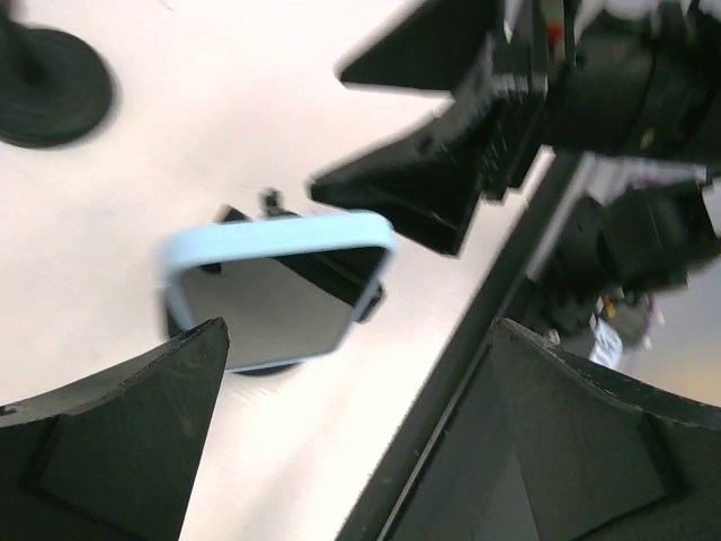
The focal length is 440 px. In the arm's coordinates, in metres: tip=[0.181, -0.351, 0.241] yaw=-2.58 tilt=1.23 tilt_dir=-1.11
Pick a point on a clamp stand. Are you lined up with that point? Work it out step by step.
Clamp stand: pixel (56, 83)
Where the gripper would land if lowered straight down: (283, 385)
Offset right in the picture: about -0.203 m
Offset up in the picture: about 0.234 m
Picture right, in the arm's axes = (cos(yaw), sin(yaw)) = (cos(-2.58), sin(-2.58)) = (-0.846, -0.533)
Picture up, in the arm's axes = (-sin(yaw), cos(yaw)) = (0.533, -0.846)
Move = offset right * picture right + offset up * picture up = -0.203 * (-0.846, -0.533) + 0.234 * (0.533, -0.846) = (0.296, -0.090) m
New position = tip + move = (0.181, -0.351) + (0.296, -0.090) = (0.477, -0.441) m
Length of the move = sqrt(0.296^2 + (-0.090)^2) = 0.309 m
Lined up (within 0.02 m)? 0.309 >= 0.02, so no
